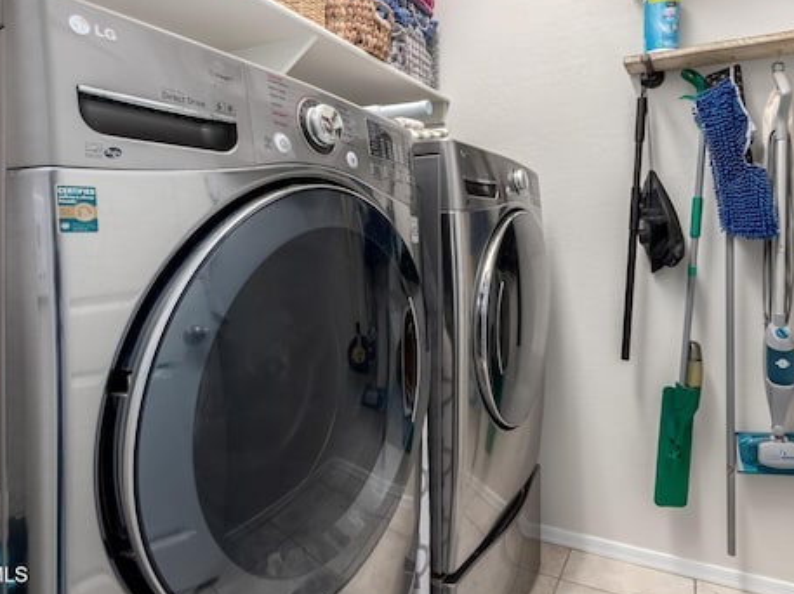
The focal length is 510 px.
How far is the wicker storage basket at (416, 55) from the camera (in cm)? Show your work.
Edges: (395, 23), (436, 88)
Physical size ≈ 26.5 cm
Size in the image = √((436 − 395)² + (88 − 23)²) = 77 px
Distance from the camera = focal length × physical size / size in the image = 510 × 26.5 / 77 = 175.5 cm
